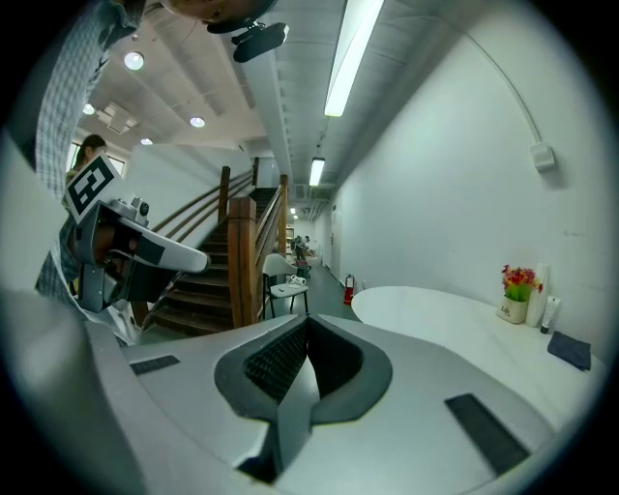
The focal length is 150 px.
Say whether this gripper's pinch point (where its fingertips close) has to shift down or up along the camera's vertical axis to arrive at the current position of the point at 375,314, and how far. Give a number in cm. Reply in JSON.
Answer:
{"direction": "down", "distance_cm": 18.2}

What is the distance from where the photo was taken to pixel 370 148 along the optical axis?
1509mm

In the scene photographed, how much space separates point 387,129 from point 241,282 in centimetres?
186.8

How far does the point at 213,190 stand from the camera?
2.430 metres

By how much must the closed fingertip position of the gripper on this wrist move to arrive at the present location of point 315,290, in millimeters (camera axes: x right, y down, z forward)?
(99, 743, 2525)

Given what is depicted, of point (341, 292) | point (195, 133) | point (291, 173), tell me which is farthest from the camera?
point (195, 133)

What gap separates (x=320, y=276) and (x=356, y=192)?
216.7 centimetres

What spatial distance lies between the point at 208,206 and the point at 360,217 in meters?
2.582

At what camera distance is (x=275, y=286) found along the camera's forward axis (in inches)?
62.65

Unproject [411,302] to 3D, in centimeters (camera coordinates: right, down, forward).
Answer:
(43.0, 23.4, 53.2)

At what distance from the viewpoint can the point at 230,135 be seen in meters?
3.938

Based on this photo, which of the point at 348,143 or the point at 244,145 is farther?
the point at 244,145

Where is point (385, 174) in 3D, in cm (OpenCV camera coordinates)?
(73.2, -71.6, 126.2)

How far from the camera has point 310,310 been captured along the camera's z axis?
1875 millimetres

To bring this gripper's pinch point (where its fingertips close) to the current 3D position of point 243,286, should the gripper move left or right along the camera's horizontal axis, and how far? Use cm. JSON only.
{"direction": "left", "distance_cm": 45.6}

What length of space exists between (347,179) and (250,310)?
2.524 m

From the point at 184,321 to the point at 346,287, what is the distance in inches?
79.09

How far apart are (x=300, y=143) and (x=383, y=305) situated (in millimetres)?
2481

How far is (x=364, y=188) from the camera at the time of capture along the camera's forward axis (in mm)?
1789

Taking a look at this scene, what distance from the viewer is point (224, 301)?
1.401 metres

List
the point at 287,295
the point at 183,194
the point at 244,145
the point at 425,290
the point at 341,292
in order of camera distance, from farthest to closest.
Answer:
1. the point at 244,145
2. the point at 341,292
3. the point at 183,194
4. the point at 287,295
5. the point at 425,290

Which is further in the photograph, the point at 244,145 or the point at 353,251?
the point at 244,145

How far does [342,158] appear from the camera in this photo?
8.077ft

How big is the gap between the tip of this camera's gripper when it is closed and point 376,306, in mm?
521

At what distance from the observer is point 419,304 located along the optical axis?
0.507 meters

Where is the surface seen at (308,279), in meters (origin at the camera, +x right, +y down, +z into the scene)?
(-0.062, 0.740, 3.274)

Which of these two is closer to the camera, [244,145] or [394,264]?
[394,264]
